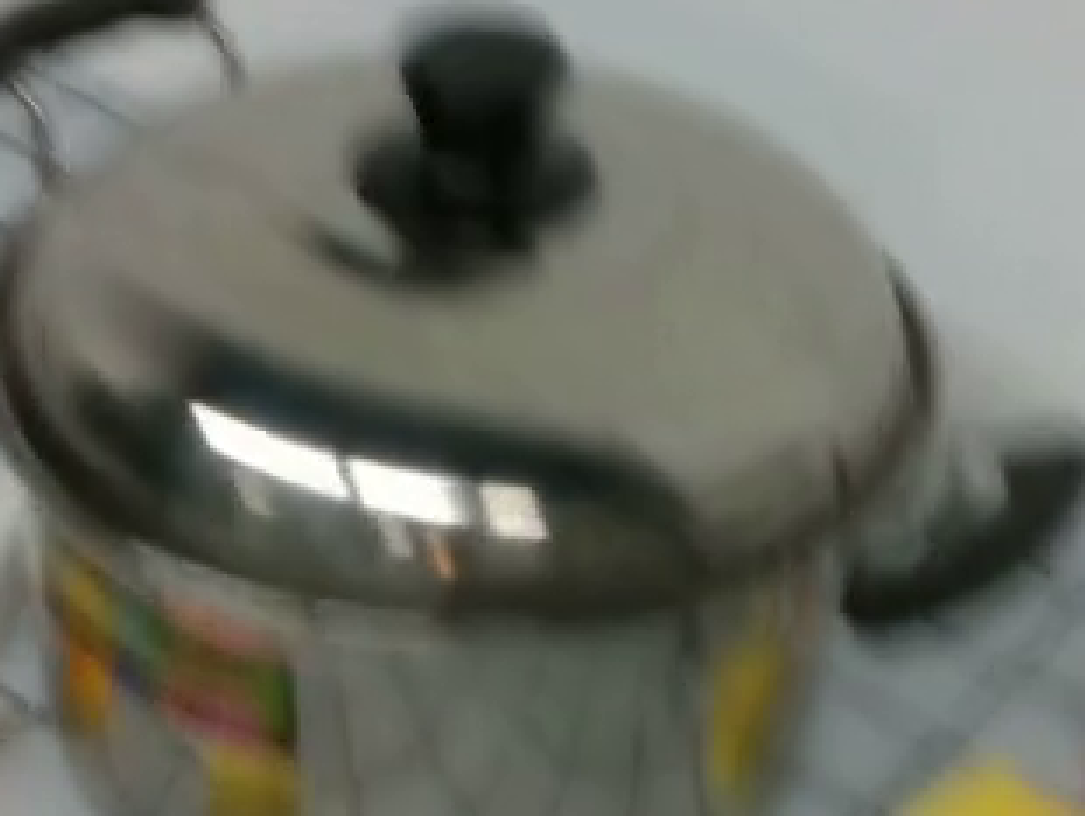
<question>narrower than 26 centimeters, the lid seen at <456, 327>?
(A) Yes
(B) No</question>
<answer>(A) Yes</answer>
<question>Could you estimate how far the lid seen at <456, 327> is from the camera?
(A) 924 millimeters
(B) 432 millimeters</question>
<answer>(B) 432 millimeters</answer>
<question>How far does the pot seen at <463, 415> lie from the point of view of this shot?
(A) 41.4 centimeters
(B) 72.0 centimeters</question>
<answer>(A) 41.4 centimeters</answer>
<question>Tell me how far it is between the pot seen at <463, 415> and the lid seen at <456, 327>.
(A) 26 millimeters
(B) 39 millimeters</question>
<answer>(A) 26 millimeters</answer>
